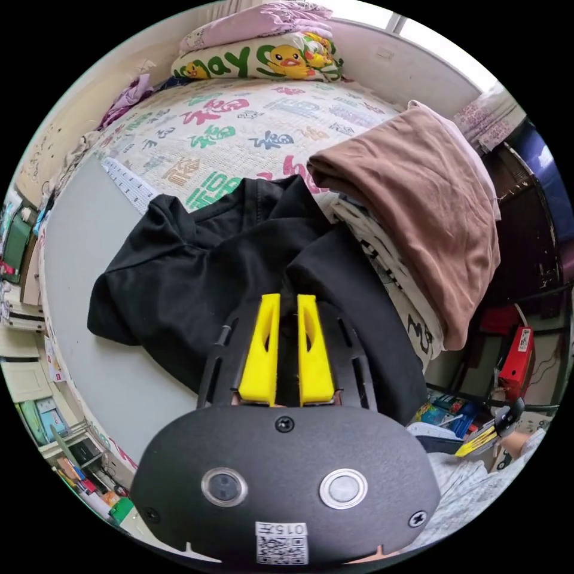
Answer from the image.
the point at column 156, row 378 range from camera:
16.9 centimetres
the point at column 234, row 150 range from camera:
24.4 centimetres
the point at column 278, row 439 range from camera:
4.1 centimetres
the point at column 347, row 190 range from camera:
17.5 centimetres
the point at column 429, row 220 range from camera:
15.0 centimetres
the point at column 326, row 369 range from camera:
7.0 centimetres
